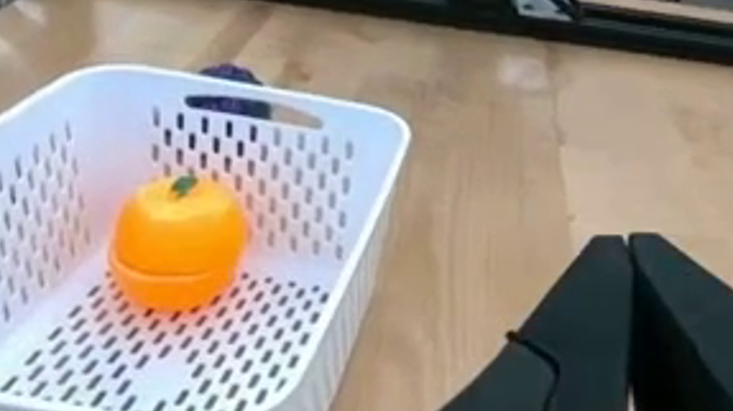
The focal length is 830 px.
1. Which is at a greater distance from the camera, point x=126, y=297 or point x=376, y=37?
point x=376, y=37
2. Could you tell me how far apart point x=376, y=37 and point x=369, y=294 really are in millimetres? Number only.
344
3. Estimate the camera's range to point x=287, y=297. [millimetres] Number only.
381
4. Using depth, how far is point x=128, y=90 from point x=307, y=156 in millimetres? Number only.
81
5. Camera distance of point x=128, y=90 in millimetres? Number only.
381
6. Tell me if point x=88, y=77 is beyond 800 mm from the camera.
No
